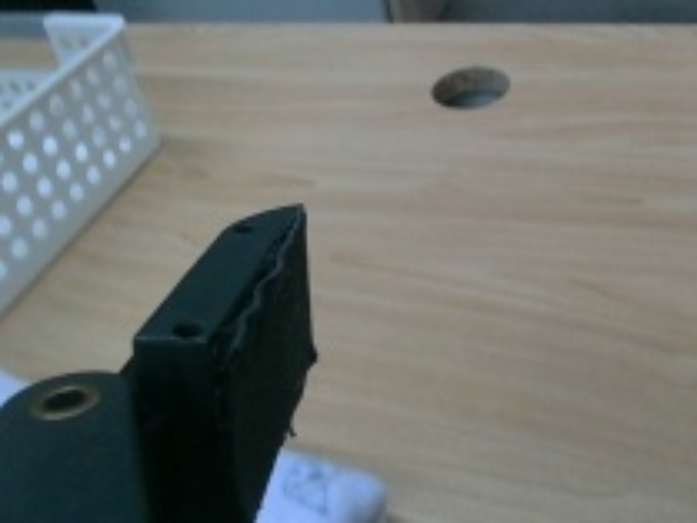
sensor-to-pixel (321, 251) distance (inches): 14.3
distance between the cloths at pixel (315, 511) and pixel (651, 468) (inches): 4.5
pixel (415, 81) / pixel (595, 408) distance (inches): 10.5
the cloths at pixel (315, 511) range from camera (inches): 9.0
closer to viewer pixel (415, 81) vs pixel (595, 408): pixel (595, 408)
